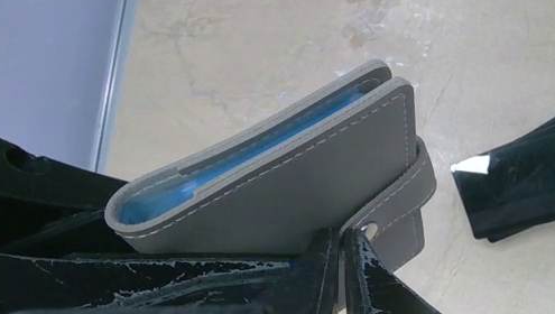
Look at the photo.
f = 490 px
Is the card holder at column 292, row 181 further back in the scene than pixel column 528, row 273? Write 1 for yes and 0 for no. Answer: 0
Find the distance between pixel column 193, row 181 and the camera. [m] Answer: 0.117 metres
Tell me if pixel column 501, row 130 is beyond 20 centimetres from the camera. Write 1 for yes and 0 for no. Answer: 1
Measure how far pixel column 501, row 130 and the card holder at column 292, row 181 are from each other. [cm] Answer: 25.6 centimetres
